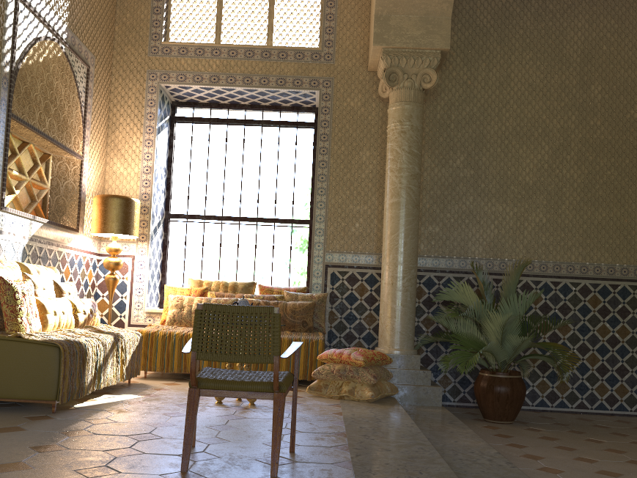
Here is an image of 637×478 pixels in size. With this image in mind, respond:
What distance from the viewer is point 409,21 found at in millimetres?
10426

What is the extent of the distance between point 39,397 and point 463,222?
7397 mm

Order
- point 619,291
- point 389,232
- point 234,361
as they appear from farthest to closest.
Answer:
point 619,291
point 389,232
point 234,361

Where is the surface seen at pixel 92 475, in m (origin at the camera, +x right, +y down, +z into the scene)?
(-1.53, 1.61, 4.31)

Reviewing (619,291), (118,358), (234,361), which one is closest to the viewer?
(234,361)

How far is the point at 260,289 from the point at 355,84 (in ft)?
12.9

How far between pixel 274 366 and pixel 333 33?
828 centimetres

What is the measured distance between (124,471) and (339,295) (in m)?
6.89

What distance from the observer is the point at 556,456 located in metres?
7.42

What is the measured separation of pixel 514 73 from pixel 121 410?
8.60 meters

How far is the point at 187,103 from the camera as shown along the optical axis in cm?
1243

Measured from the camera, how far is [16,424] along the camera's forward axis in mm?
5852

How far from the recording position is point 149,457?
4876 mm

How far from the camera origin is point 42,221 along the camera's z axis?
8.84 metres

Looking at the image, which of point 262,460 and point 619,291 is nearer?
point 262,460

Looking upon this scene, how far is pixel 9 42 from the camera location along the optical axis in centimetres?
785

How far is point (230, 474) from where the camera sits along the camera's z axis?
4.52 meters

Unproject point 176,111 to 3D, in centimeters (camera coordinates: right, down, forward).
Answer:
(-271, -243, 1248)

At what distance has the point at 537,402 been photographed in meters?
10.9

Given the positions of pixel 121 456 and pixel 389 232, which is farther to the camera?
pixel 389 232

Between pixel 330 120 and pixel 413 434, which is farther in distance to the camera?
pixel 330 120

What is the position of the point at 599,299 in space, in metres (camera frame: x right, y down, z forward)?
(4.78, 1.03, 11.06)

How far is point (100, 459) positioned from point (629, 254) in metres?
9.52
